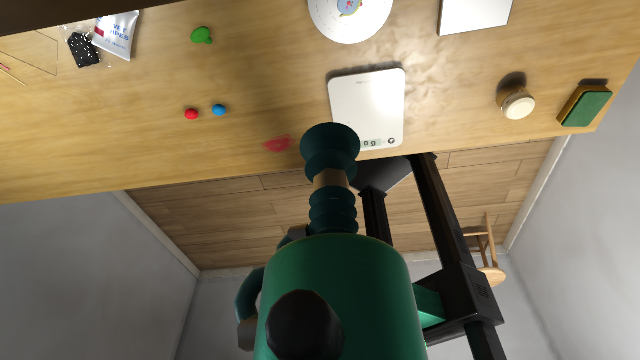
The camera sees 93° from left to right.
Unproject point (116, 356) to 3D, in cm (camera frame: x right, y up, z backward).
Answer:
(-124.8, -108.3, -186.0)

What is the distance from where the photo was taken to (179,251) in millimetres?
2601

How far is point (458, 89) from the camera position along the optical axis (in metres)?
0.698

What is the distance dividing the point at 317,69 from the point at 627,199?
5.120 ft

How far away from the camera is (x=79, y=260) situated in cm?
169.3

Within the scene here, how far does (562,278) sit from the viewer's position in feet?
6.075

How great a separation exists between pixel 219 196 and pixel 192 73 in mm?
1542

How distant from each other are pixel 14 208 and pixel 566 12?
210.7cm

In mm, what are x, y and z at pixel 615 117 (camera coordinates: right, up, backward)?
(1319, 279, -1354)

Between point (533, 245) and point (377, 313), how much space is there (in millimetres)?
2579

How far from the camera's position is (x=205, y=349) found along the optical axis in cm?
239.5

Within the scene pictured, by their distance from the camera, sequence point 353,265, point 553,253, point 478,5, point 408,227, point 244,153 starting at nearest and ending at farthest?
point 353,265 < point 478,5 < point 244,153 < point 553,253 < point 408,227

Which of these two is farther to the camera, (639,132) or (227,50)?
(639,132)

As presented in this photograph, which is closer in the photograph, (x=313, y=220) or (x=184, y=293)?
(x=313, y=220)

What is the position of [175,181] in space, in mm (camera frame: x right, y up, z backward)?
(-436, -5, -915)

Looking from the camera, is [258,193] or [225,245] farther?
[225,245]

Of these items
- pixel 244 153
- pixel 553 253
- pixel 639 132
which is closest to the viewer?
pixel 244 153

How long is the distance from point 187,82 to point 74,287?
5.330 feet

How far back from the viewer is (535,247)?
210.3 cm

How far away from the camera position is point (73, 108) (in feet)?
2.397

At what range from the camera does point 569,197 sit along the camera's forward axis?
1.707 meters

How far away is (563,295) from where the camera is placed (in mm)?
1861

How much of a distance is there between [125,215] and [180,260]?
711 mm
